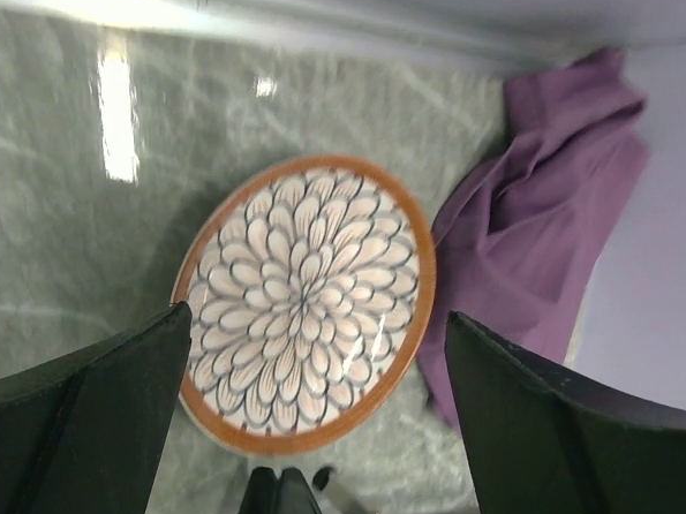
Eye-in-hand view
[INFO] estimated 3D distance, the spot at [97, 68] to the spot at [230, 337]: 6.8 in
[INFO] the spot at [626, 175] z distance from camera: 20.8 in
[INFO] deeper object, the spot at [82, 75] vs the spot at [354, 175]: the spot at [354, 175]
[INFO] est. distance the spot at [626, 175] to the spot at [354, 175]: 15.6 in
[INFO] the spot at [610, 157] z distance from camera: 16.5 in
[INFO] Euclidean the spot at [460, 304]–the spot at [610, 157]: 8.0 in
